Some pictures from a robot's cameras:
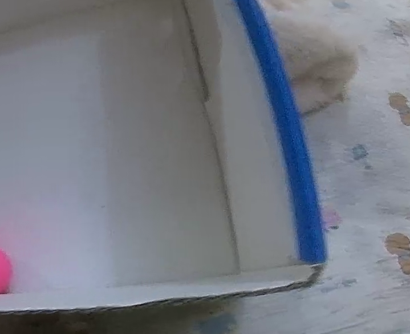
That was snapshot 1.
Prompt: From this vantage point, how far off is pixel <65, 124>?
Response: About 21.8 cm

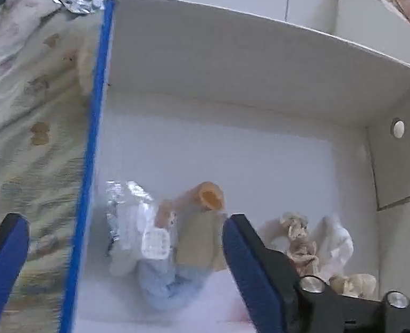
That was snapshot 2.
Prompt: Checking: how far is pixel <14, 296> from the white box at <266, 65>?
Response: About 29.0 cm

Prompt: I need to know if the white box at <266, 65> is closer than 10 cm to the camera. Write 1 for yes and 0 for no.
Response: 0

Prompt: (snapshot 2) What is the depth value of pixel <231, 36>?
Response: About 24.4 cm

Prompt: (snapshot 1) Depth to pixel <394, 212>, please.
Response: About 20.6 cm

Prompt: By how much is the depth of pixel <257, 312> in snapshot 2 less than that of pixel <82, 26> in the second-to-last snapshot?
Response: 16.1 cm

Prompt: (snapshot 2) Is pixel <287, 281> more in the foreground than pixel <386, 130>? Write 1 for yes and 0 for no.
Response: 1

